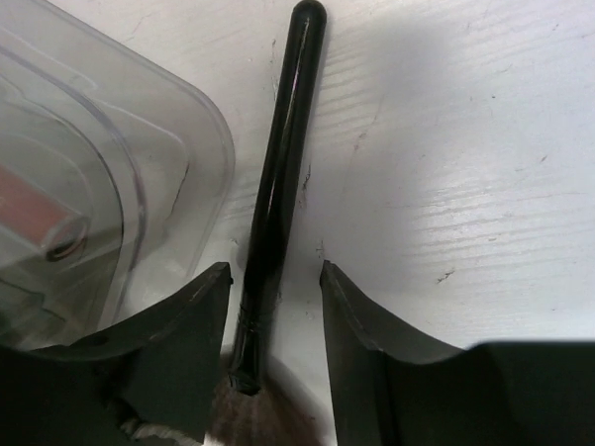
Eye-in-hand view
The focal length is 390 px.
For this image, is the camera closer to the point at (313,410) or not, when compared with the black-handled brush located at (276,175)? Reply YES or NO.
NO
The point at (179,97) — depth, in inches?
~5.5 inches
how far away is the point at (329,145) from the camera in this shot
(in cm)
~13.4 centimetres
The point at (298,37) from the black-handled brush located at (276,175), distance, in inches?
~1.7 inches
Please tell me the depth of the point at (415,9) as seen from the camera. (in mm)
~115 millimetres
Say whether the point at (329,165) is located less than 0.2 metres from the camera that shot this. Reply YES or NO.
YES
